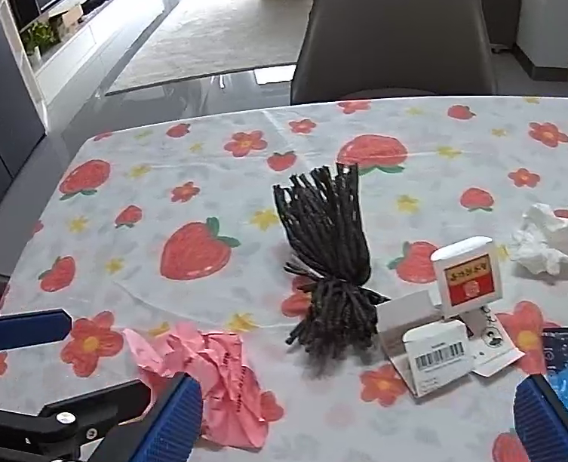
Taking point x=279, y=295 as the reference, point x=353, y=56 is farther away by 684 mm.
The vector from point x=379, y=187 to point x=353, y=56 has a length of 723 mm.
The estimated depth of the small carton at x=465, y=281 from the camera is 298 mm.
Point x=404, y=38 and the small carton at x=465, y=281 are 907 mm apart.
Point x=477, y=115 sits 544 mm from the camera.
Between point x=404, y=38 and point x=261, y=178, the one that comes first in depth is point x=261, y=178.
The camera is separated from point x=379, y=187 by 473 mm.
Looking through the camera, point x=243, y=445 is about 305 mm away.
